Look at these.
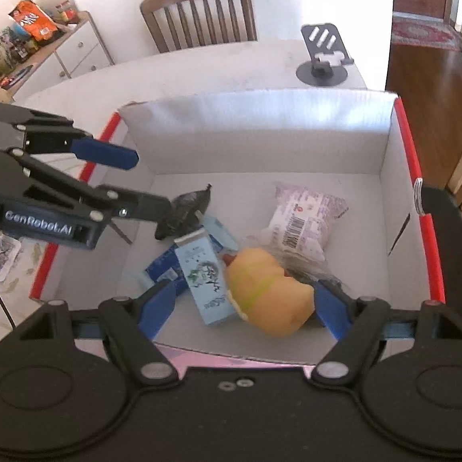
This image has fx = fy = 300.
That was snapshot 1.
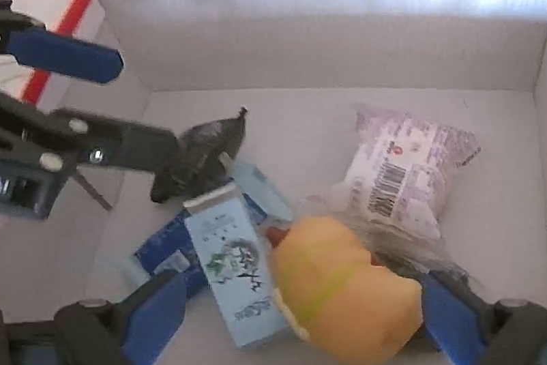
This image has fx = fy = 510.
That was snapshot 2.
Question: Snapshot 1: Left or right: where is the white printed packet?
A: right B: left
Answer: A

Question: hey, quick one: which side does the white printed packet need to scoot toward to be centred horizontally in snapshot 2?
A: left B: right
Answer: A

